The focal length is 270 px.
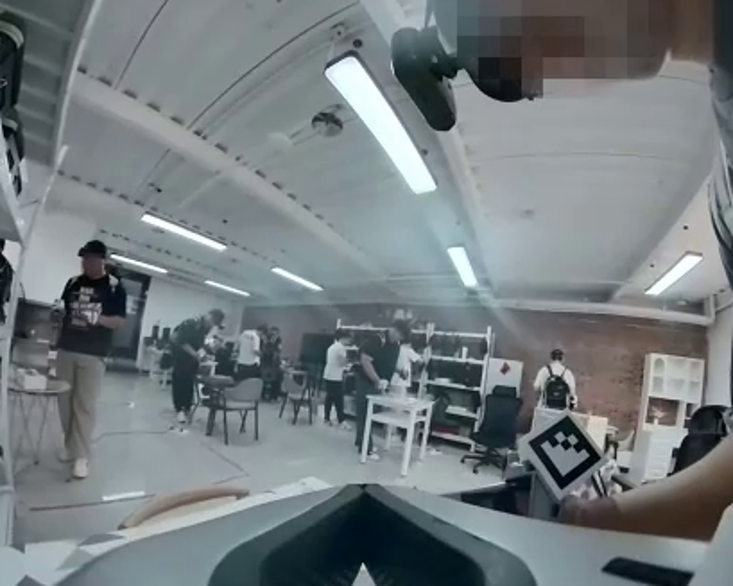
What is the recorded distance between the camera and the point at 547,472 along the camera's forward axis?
173 mm

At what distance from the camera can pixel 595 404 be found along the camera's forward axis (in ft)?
9.190

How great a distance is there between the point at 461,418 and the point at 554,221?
268.5 cm

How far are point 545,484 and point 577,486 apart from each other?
32 mm

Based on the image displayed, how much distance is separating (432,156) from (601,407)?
3.718 metres

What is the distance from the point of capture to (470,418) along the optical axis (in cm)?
323.9

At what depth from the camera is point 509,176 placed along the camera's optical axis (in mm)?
2281

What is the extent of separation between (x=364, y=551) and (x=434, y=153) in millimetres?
2290

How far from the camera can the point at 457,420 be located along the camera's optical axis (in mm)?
3293

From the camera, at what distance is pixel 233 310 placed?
4627 millimetres

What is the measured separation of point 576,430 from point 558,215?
311.7 cm

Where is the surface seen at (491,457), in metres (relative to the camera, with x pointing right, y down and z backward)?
(1.452, 1.804, -2.520)

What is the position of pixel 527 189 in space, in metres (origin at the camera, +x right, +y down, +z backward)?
(1.508, -1.029, -2.356)

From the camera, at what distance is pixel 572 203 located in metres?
2.331

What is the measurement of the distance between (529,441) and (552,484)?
4.4cm

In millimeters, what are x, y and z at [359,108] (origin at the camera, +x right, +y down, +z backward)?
(-35, -1104, -1507)

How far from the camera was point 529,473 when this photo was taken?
18.2 cm

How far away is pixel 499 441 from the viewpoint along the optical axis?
2.626m
